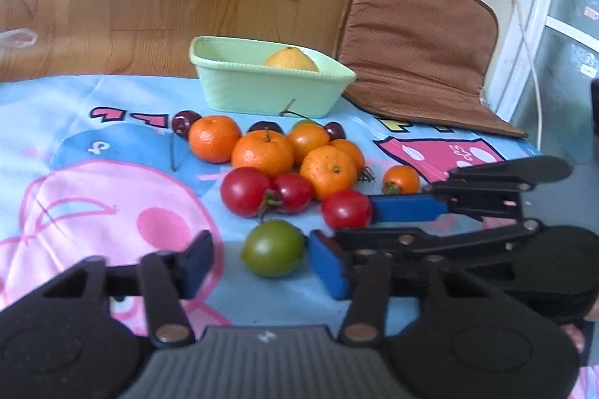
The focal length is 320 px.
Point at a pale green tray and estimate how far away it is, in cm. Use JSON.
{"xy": [233, 75], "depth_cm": 28.1}
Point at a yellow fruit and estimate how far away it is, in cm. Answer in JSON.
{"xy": [290, 57], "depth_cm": 31.7}
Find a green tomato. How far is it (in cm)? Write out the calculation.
Location: (274, 248)
Edges: (258, 275), (290, 223)
Apparent size = sqrt((290 - 258)^2 + (275 - 223)^2) = 61 px
Real size: about 2.9 cm
Distance = focal length * real size / apparent size = 320 * 2.9 / 61 = 15.2 cm
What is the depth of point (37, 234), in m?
0.143
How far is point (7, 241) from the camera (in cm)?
13.2
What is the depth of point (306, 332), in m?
0.058
